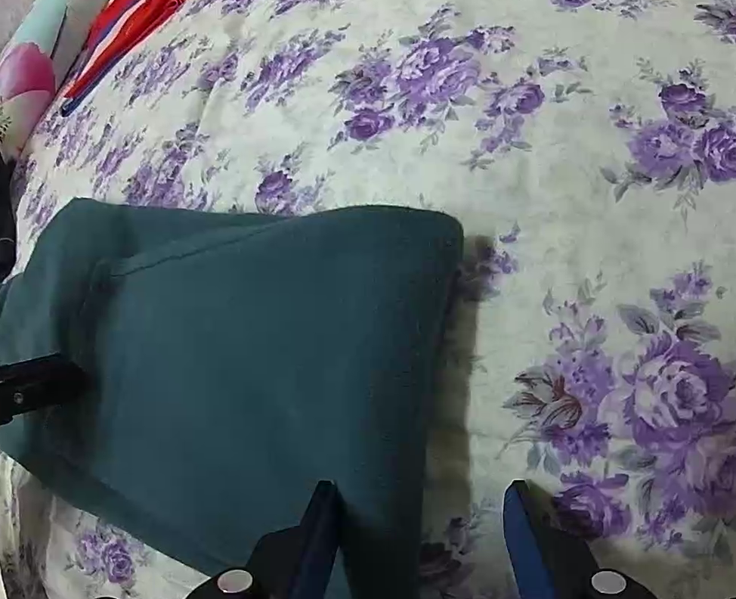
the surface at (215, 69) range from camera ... 27.0 cm.
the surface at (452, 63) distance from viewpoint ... 17.0 cm.
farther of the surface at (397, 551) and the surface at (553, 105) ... The surface at (553, 105).
